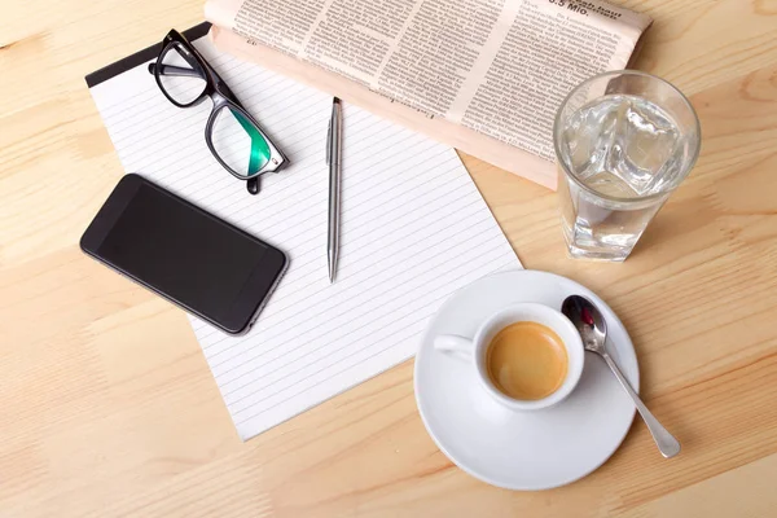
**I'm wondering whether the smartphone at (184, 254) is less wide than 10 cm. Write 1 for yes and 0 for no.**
1

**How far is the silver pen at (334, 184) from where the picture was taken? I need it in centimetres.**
About 78.6 cm.

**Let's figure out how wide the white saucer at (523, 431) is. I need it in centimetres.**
About 13.9 cm.

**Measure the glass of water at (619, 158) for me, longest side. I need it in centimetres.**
About 12.3 cm.

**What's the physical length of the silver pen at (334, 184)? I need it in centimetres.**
About 12.8 cm.

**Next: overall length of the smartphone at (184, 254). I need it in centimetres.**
About 13.0 cm.

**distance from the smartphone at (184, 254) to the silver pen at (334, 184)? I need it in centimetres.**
About 11.4 cm.

